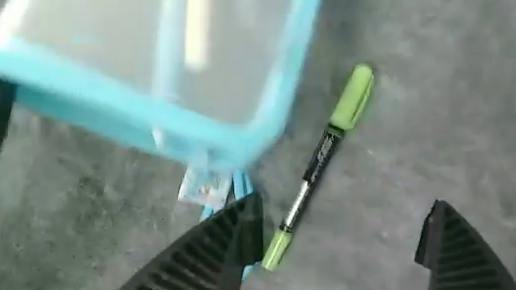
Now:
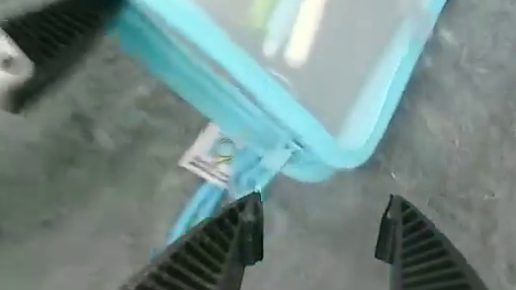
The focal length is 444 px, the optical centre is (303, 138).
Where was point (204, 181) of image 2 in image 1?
[203, 207]
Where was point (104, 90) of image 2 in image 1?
[98, 151]
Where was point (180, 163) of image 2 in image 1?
[180, 195]
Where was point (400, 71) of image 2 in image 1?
moved
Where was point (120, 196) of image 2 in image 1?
[140, 235]
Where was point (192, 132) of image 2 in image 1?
[182, 166]
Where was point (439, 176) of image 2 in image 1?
[416, 142]
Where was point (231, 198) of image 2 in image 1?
hidden
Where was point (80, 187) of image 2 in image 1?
[107, 236]
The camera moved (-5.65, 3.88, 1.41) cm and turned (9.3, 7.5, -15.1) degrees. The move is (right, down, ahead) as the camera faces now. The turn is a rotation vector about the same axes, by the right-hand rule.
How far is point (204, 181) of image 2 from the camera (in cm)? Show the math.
Match in image 1: (203, 207)
Lens distortion: small
Without the rotation = (203, 207) rotated by (-9.3, -7.5, 15.1) degrees = (110, 248)
Shift in x = 110 - 204 = -94 px
Pixels from centre = 110 - 303 = -193 px
Depth = (focal length · move right - pixels from centre · move ahead) / shift = (444 · (-5.65) - (-193) · 1.41) / (-94) = (-2508.6 - (-272.13)) / (-94) = -2236.47 / (-94) = 23.8 cm
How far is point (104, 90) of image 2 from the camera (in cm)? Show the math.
Match in image 1: (98, 151)
Lens distortion: small
Without the rotation = (98, 151) rotated by (-9.3, -7.5, 15.1) degrees = (15, 160)
Shift in x = 15 - 104 = -89 px
Pixels from centre = 15 - 303 = -288 px
Depth = (focal length · move right - pixels from centre · move ahead) / shift = (444 · (-5.65) - (-288) · 1.41) / (-89) = (-2508.6 - (-406.08)) / (-89) = -2102.52 / (-89) = 23.6 cm
